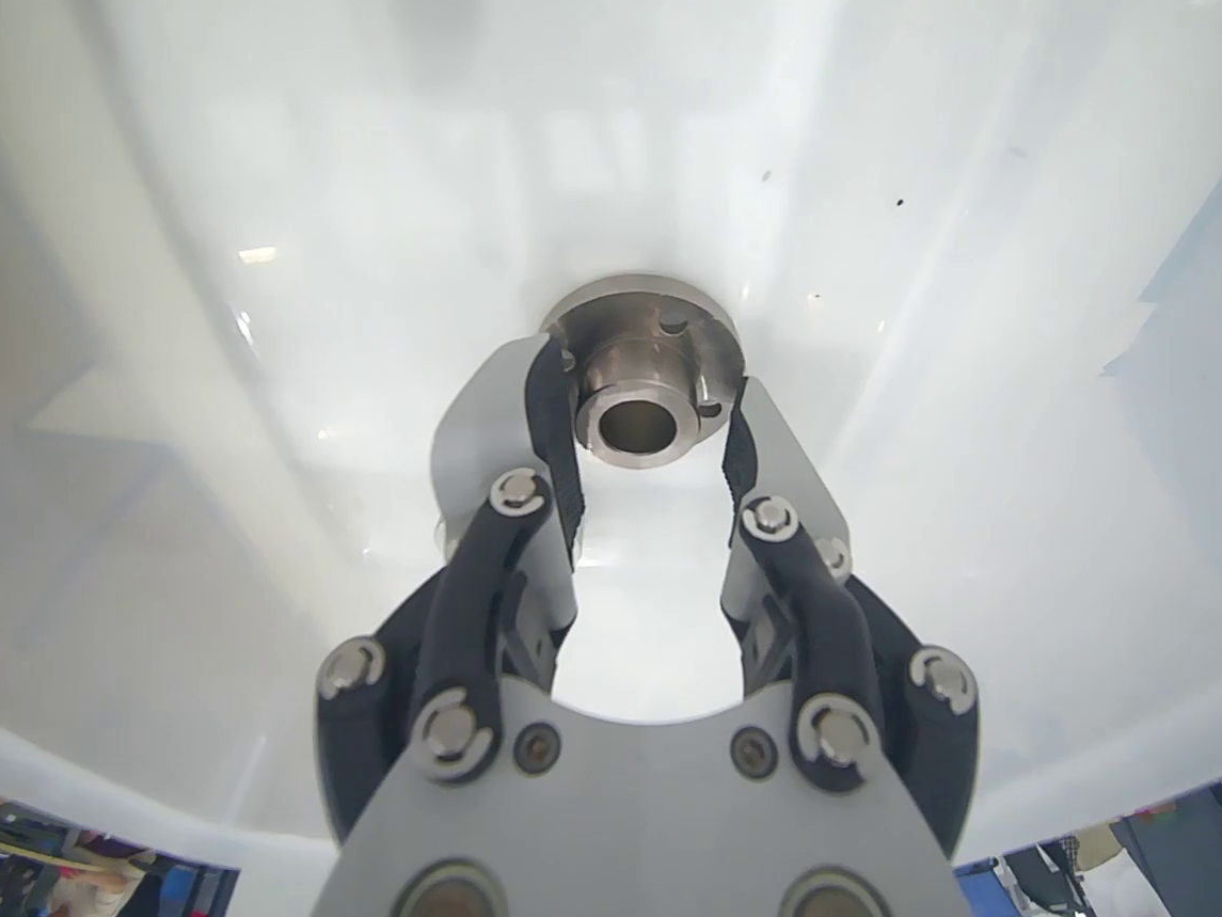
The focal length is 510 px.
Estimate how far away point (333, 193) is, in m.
0.110
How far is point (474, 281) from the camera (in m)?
0.123
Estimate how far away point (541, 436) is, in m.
0.104
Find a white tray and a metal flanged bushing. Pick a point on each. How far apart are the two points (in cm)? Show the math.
White tray: pixel (938, 144), depth ≈ 10.2 cm
Metal flanged bushing: pixel (639, 383), depth ≈ 11.9 cm
Offset in the image plane ≈ 7.9 cm
Depth offset = 11.9 - 10.2 = 1.7 cm
Straight-line distance = sqrt(offset in the image plane^2 + depth offset^2) = sqrt(7.9^2 + 1.7^2) = 8.1 cm
